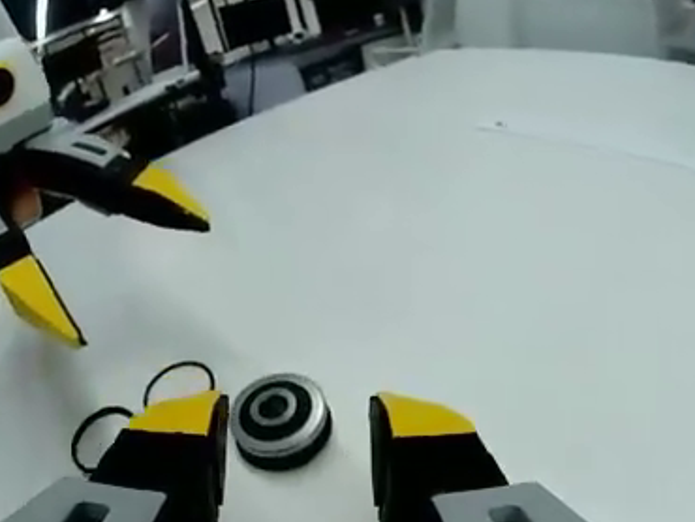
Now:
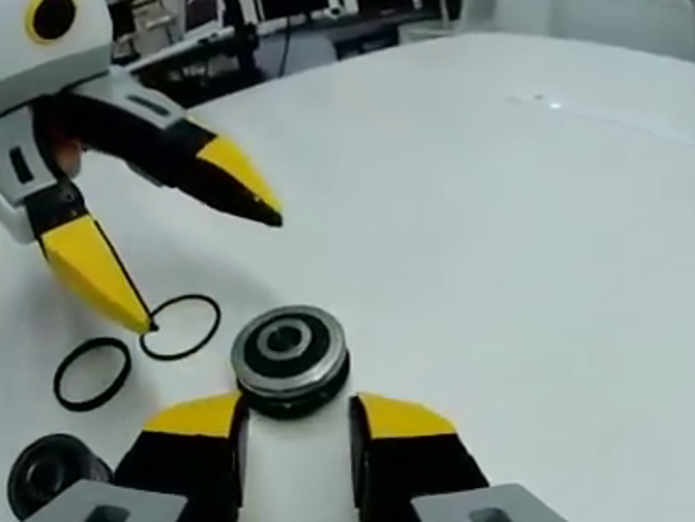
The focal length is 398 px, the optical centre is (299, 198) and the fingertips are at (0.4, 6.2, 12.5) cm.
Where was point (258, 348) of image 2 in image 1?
[251, 415]
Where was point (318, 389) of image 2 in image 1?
[306, 447]
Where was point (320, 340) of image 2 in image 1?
[304, 406]
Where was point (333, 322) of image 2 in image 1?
[313, 386]
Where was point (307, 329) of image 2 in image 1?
[292, 396]
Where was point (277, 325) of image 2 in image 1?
[266, 394]
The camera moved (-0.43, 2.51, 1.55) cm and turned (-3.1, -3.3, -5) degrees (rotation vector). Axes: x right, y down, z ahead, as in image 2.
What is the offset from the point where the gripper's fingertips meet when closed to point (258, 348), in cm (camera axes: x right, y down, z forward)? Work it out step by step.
Match in image 1: (251, 415)
Lens distortion: too large to triangulate
Estimated depth ~ 13.3 cm
Right of the camera ~ -1.4 cm
Down from the camera ~ 5.3 cm
Offset = (right, down, depth) - fingertips = (-1.4, 5.3, 13.3) - (0.4, 6.2, 12.5) = (-1.8, -0.9, 0.8) cm
Between the fingers? maybe
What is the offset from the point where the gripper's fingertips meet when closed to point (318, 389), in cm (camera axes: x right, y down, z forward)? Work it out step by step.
Match in image 1: (306, 447)
Lens distortion: too large to triangulate
Estimated depth ~ 12.2 cm
Right of the camera ~ 0.7 cm
Down from the camera ~ 6.4 cm
Offset = (right, down, depth) - fingertips = (0.7, 6.4, 12.2) - (0.4, 6.2, 12.5) = (0.3, 0.2, -0.3) cm
Between the fingers? yes
